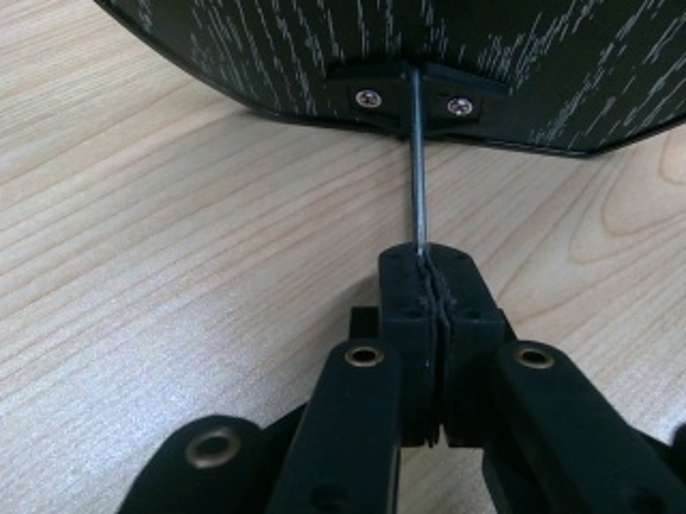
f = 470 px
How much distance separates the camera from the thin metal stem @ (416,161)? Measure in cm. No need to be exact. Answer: 10 cm
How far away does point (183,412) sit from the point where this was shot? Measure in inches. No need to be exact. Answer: 4 in
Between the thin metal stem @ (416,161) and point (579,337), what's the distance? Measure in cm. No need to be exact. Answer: 6 cm
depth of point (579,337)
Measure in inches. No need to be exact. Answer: 4 in
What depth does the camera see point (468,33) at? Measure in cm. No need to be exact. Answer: 10 cm
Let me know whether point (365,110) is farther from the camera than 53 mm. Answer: yes
